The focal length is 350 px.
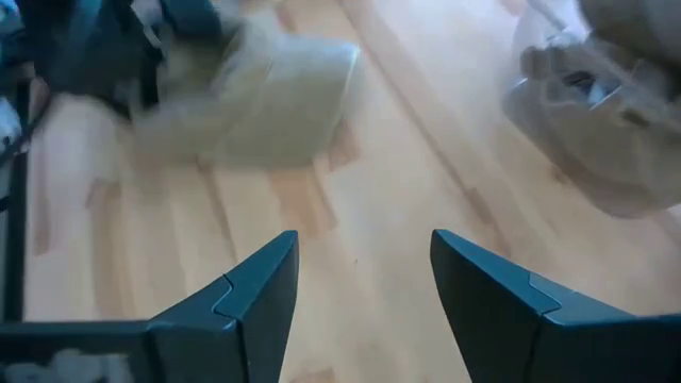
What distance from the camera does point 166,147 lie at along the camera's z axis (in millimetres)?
331

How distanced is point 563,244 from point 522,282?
220 mm

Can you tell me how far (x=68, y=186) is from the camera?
1.123 ft

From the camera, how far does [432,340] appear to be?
0.237 meters

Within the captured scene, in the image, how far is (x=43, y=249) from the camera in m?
0.317

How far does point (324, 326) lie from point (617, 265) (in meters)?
0.211

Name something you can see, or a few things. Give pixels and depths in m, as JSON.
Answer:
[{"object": "hat", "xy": [250, 101], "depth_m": 0.304}]

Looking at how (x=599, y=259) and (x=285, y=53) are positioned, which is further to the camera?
(x=285, y=53)

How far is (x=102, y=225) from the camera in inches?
12.53

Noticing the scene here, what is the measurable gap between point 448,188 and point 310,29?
0.234 meters

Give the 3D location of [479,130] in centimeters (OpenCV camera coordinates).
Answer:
(12.1, -5.3, 29.6)

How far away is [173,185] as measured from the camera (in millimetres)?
323

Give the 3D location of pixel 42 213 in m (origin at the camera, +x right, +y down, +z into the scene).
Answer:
(-0.289, 0.021, 0.334)

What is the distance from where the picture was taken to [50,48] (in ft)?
0.664

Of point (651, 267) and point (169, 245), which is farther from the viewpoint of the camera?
point (169, 245)

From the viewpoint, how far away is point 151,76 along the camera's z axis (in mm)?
278

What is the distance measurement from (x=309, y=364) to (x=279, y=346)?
182 millimetres

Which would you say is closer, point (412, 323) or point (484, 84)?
point (412, 323)
